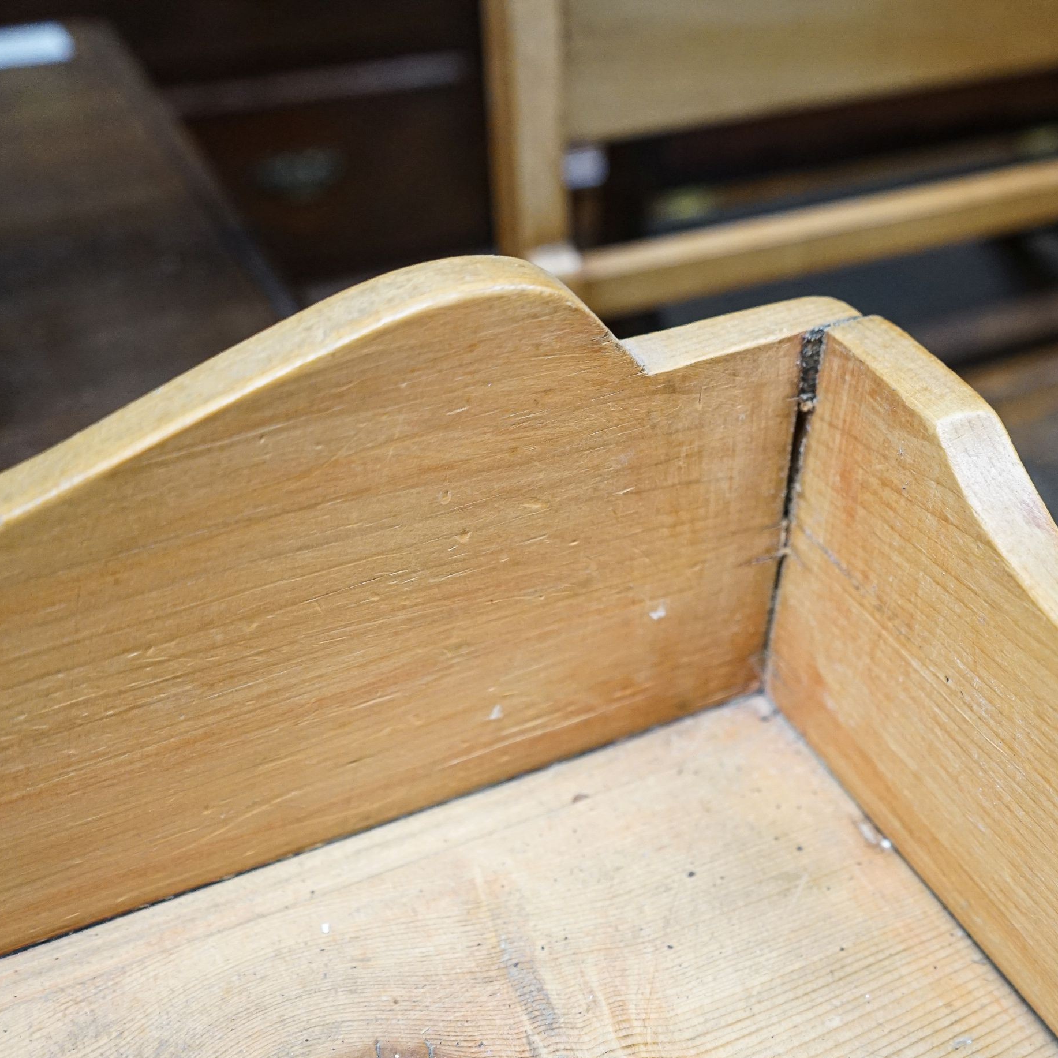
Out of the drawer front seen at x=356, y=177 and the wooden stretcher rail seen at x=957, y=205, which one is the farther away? drawer front
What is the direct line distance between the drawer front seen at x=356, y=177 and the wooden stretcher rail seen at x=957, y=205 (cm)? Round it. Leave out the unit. 47
